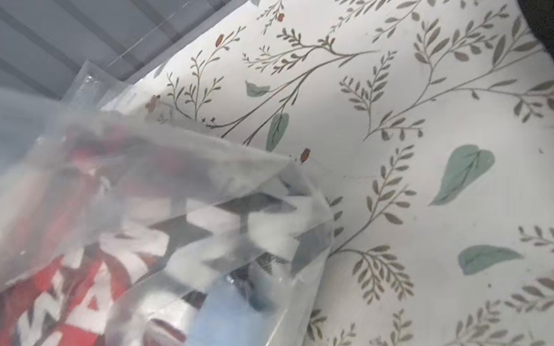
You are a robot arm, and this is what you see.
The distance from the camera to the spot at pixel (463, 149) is 208 mm.
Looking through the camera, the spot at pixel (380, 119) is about 242 mm away.
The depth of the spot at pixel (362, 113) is 250 mm.
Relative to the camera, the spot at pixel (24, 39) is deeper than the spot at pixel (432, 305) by 237 mm.
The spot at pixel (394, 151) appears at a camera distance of 228 mm.
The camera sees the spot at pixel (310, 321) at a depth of 212 mm.
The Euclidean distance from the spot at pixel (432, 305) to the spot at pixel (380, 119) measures 99 mm.
